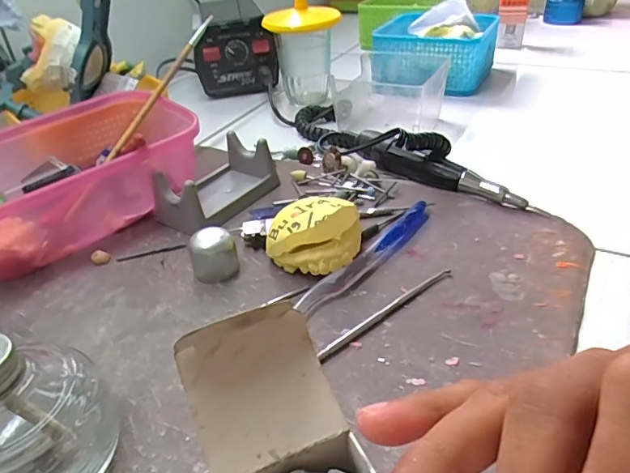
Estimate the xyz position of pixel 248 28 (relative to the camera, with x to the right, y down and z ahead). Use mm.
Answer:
(-79, -246, 591)

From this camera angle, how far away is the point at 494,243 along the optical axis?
0.34 meters

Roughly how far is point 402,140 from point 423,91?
0.13 metres

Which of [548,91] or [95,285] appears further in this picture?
[548,91]

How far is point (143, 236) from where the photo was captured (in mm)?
381

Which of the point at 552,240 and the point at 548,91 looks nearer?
the point at 552,240

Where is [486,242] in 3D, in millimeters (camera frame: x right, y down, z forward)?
(118, 4, 343)

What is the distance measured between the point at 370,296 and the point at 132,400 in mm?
144

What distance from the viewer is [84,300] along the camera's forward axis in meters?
0.32

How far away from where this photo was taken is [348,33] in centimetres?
94.7

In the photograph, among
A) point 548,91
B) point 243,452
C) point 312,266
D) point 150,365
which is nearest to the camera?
point 243,452

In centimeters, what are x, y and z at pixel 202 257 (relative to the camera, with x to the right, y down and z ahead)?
(-7.2, 1.3, 32.0)

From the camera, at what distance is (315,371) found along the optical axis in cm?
20.0

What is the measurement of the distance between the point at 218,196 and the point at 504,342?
25.1cm

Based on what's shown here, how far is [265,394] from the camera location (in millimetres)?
194

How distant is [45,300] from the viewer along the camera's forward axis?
1.063 ft

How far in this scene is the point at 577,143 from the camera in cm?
74.8

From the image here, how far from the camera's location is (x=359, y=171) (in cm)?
43.5

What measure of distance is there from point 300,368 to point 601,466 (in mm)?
119

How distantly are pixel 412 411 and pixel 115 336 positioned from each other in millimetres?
212

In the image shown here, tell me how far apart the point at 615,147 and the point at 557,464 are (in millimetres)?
783

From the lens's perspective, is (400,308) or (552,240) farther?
(552,240)

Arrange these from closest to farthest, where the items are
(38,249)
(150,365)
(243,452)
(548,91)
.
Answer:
1. (243,452)
2. (150,365)
3. (38,249)
4. (548,91)
